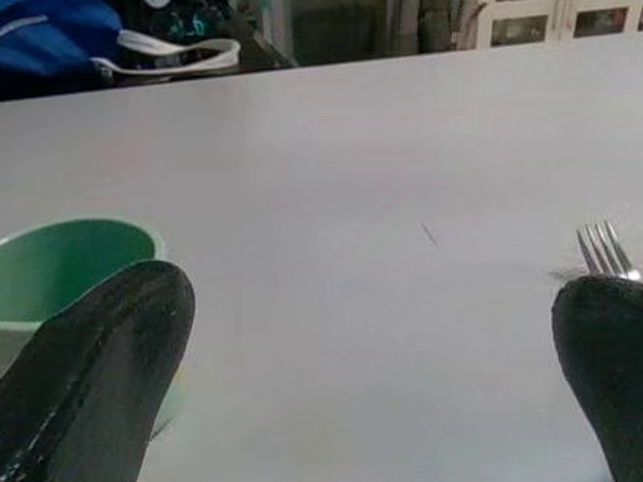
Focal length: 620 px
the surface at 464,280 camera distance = 0.369 metres
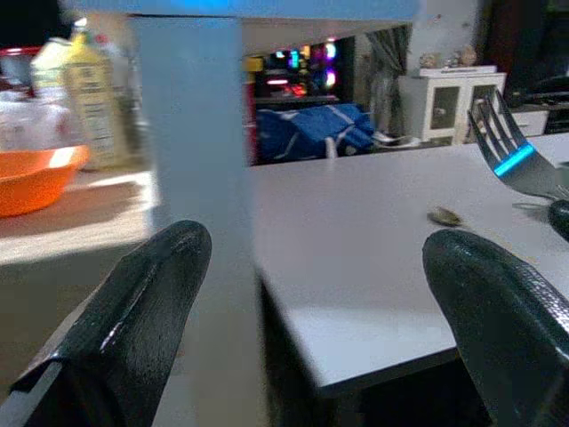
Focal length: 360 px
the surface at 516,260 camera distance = 0.077 metres
